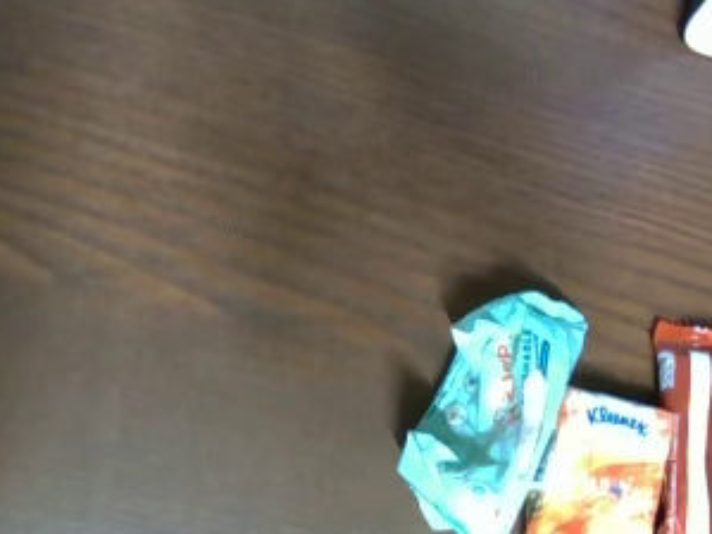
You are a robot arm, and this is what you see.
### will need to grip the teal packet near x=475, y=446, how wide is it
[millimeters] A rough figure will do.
Around 49 mm across.

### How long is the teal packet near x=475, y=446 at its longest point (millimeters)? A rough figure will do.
I'd guess 107 mm.

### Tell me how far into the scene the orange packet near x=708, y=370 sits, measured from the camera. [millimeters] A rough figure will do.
Depth: 354 mm.

